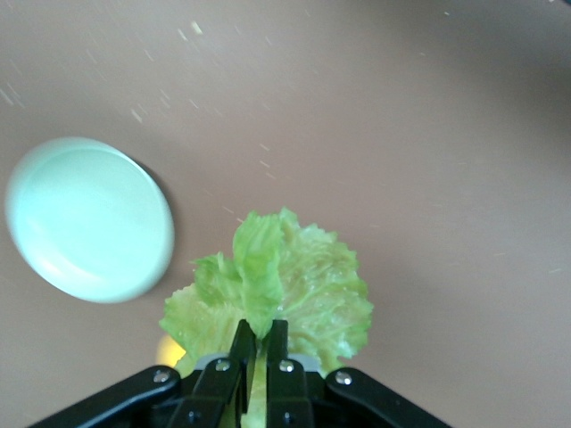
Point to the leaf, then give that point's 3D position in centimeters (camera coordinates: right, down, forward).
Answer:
(294,285), at (0.3, 3.3, 16.0)

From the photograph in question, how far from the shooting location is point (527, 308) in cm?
42.4

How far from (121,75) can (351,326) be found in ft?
1.274

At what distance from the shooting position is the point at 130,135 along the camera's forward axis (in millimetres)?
413

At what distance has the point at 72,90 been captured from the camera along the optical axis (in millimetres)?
406

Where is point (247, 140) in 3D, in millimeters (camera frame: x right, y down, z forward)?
(-47, -88, 404)

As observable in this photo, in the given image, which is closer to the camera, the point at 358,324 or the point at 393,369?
the point at 358,324

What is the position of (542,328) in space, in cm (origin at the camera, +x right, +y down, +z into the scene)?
(31.9, 14.2, 42.8)

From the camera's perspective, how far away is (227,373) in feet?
0.374

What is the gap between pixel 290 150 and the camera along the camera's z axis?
40.3cm

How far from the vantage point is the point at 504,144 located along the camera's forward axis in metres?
0.384

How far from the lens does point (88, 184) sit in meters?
0.425

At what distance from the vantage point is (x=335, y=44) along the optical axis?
1.230 ft

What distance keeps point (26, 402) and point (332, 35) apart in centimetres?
66.2

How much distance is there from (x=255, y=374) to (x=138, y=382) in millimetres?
65

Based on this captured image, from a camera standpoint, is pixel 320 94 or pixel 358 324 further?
pixel 320 94

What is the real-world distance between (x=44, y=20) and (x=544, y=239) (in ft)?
2.076

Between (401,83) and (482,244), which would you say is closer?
(401,83)
